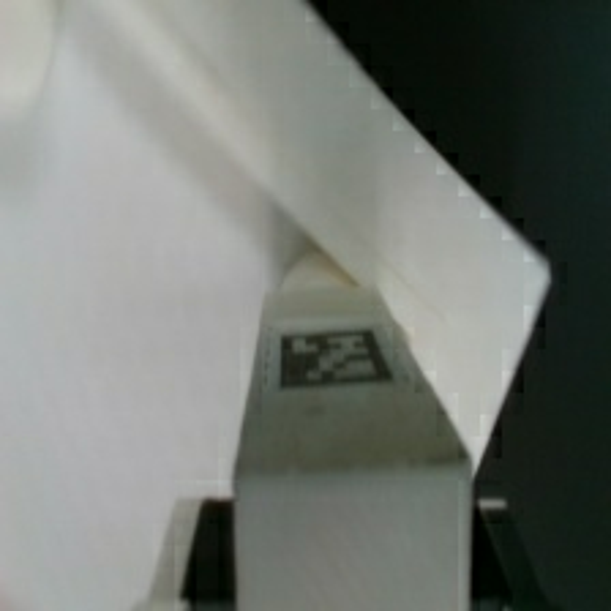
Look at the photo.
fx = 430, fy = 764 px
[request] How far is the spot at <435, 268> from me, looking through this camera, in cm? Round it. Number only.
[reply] 12
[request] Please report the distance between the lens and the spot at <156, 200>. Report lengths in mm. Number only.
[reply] 141
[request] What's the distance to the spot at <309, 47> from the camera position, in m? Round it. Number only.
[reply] 0.11
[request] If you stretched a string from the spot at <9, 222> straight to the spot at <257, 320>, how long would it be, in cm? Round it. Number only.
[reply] 8
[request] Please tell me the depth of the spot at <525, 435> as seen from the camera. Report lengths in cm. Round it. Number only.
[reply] 15
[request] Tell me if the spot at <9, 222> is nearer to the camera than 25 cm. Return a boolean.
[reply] true
